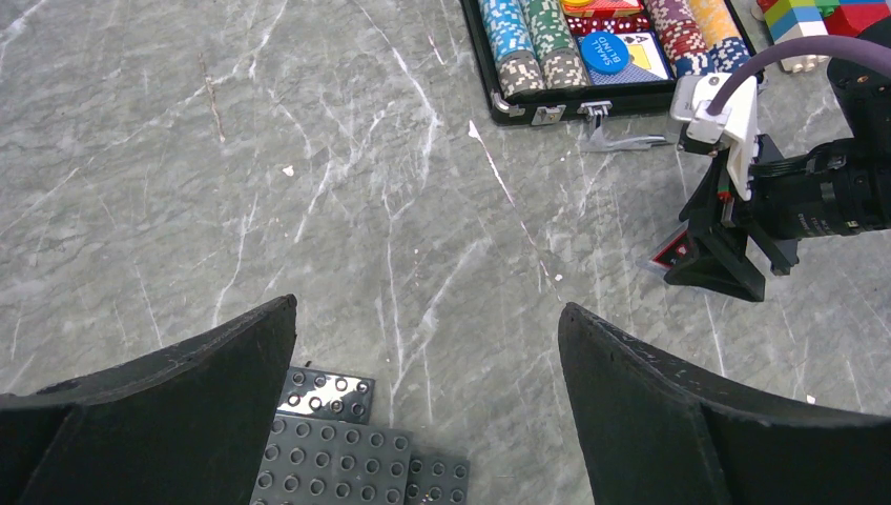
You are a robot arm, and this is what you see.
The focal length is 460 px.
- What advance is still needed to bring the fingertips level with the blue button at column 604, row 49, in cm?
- About 37 cm
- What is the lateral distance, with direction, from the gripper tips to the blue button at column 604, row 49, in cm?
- Right: 16 cm
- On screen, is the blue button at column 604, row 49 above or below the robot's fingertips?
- Above
